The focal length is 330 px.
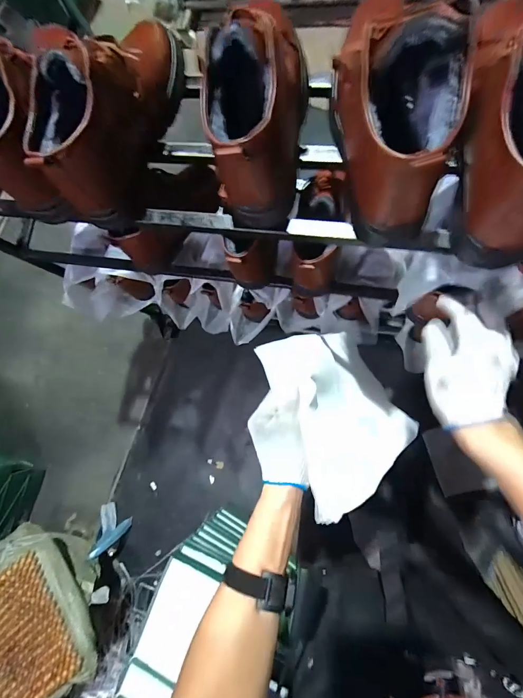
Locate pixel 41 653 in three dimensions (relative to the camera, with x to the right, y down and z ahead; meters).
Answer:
(-0.728, 1.010, 1.083)

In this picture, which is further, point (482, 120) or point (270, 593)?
point (270, 593)

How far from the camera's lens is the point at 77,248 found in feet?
2.806

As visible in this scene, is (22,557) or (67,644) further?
(22,557)

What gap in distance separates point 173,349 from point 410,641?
53.03 inches

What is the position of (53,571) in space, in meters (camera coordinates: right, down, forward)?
(-0.717, 0.768, 1.127)

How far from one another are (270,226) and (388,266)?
1.317ft

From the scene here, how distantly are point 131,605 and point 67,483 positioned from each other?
0.622 metres

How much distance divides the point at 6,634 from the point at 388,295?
5.377 feet

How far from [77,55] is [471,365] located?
21.47 inches

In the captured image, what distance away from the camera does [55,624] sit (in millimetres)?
1082

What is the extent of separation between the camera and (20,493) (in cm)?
147.7

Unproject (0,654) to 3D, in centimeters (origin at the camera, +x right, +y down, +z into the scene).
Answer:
(-89.1, 104.2, 111.7)

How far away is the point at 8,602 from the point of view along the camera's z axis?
1136 millimetres

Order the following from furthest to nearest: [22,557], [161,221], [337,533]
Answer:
[22,557] > [337,533] > [161,221]

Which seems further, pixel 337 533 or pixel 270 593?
pixel 337 533

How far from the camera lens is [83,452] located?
163.8cm

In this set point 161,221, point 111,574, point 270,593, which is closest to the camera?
point 270,593

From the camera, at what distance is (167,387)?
1569mm

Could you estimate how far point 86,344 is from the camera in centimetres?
161.3

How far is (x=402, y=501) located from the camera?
132.5cm

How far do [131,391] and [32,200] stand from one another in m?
1.231

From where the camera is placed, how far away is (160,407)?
1.564 m
